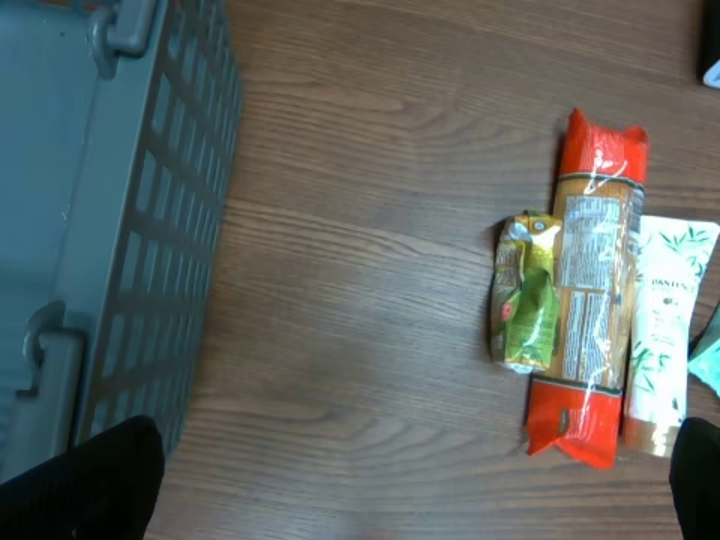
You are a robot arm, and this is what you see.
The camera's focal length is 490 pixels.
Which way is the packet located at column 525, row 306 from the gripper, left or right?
Right
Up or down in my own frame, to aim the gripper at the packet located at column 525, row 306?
Down
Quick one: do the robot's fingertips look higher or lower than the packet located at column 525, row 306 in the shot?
Lower
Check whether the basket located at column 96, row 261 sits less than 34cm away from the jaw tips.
Yep
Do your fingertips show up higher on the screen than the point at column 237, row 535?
Yep
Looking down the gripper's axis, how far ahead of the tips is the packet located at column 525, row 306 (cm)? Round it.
27cm
